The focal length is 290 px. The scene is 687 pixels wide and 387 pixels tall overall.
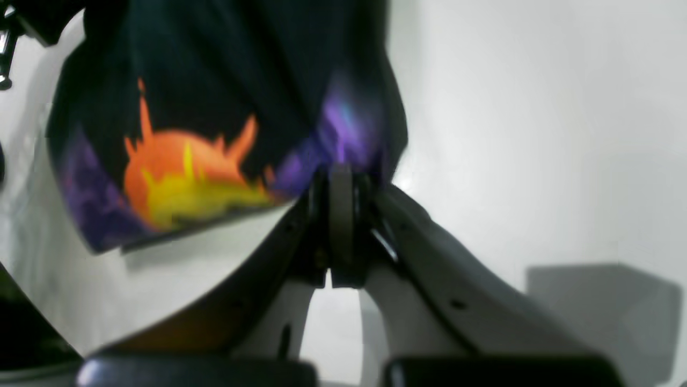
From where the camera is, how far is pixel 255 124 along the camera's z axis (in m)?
0.16

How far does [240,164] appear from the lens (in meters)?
0.16

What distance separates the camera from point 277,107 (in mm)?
158

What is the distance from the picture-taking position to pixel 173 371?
0.04m

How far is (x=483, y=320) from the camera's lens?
0.05 meters

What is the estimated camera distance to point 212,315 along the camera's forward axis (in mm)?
53
